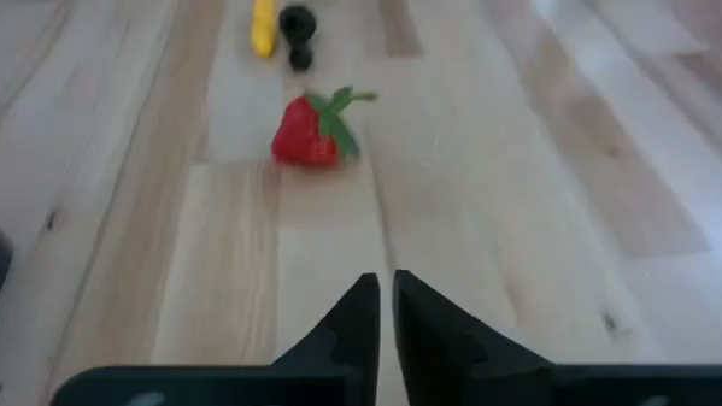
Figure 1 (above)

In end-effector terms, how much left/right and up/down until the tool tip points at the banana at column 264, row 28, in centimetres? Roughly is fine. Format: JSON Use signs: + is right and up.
{"right_cm": -6, "up_cm": 9}
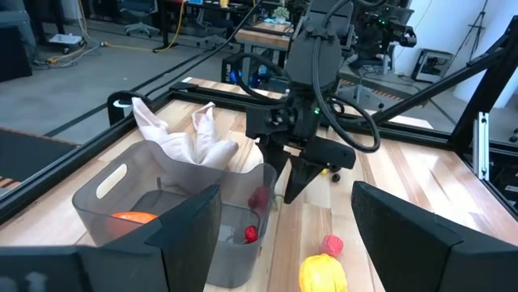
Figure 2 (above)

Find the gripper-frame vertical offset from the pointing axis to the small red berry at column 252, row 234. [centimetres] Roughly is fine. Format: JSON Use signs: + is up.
{"up_cm": -15}
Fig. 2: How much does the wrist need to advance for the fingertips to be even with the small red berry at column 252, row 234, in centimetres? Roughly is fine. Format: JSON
{"estimate_cm": 17}
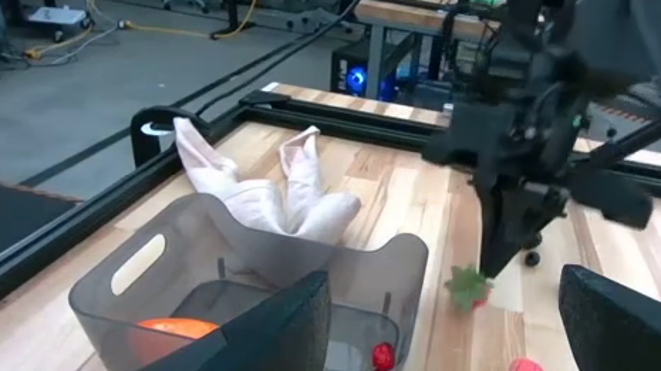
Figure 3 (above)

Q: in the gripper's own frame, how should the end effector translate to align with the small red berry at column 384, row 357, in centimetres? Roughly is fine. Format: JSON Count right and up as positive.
{"right_cm": -2, "up_cm": -15}
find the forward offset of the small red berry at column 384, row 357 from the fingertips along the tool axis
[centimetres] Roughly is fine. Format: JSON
{"estimate_cm": 17}
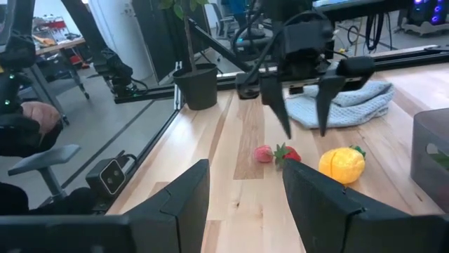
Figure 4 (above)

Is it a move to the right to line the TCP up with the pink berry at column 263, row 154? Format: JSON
{"estimate": true}
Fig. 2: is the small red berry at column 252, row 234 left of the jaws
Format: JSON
{"estimate": true}
